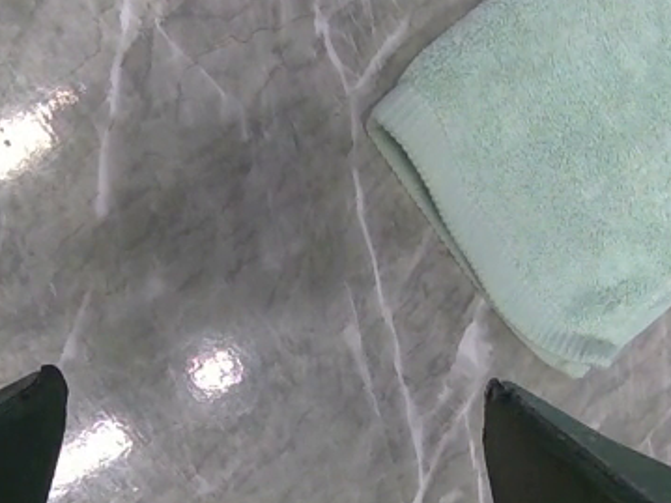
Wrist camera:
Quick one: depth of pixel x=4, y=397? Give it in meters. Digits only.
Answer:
0.12
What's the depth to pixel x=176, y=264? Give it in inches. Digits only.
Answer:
9
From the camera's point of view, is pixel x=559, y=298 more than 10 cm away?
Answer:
yes
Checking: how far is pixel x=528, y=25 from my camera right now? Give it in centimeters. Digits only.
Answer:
24
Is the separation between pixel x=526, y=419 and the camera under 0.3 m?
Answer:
yes
